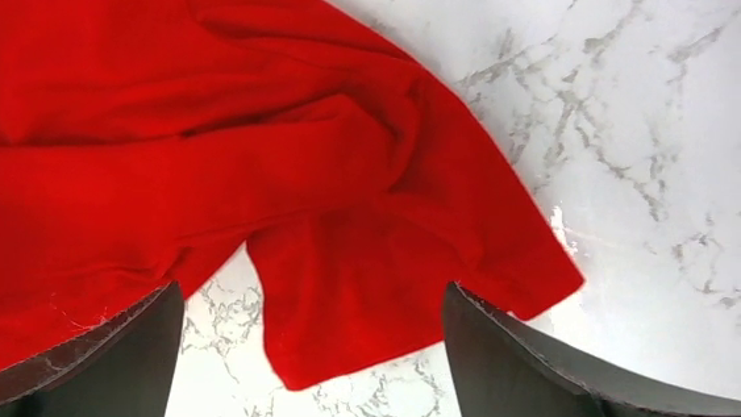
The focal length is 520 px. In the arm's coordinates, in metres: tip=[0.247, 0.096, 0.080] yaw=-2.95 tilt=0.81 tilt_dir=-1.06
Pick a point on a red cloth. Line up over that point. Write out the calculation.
Red cloth: at (140, 108)
Spot straight below the gripper: (361, 262)
Offset right in the image ≈ -0.093 m
Offset up in the image ≈ 0.064 m
Image right, in the arm's axes = (cos(yaw), sin(yaw)) = (cos(-2.95), sin(-2.95)) = (-0.982, -0.190)
Image up, in the arm's axes = (-sin(yaw), cos(yaw)) = (0.190, -0.982)
Move = offset right · image right + offset up · image up = -0.093 · (-0.982, -0.190) + 0.064 · (0.190, -0.982) = (0.103, -0.045) m
Goal = tip + move = (0.247, 0.096) + (0.103, -0.045) = (0.350, 0.051) m
Distance to move = √(0.103² + (-0.045)²) = 0.112 m
Lined up already (within 0.02 m)? 0.112 ≥ 0.02, so no
